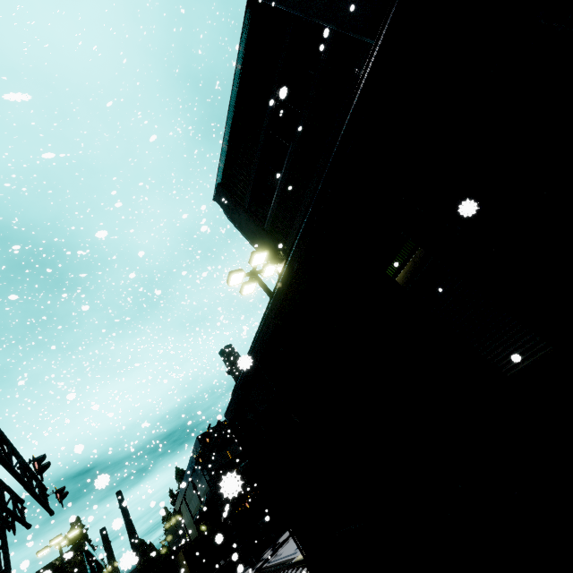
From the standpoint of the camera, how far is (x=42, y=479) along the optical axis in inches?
404

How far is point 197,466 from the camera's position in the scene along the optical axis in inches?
1236

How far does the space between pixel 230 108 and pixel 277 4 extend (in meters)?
3.97

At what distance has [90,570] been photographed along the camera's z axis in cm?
3319

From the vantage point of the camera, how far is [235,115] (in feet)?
41.0

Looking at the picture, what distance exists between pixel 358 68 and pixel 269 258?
23.8 ft

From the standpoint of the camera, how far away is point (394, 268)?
858 centimetres

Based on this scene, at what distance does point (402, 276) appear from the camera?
845 cm

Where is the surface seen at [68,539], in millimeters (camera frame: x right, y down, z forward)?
(-33434, 38789, 43938)

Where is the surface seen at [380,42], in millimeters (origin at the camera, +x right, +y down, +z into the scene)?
(804, -2096, 2461)

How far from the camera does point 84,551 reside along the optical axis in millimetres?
27938

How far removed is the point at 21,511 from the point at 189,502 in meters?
33.5

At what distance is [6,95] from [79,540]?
66.9 meters

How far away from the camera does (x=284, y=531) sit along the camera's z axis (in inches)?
986

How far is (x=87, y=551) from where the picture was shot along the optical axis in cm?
2833

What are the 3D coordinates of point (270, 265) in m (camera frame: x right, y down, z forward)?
(-0.71, -0.95, 12.90)
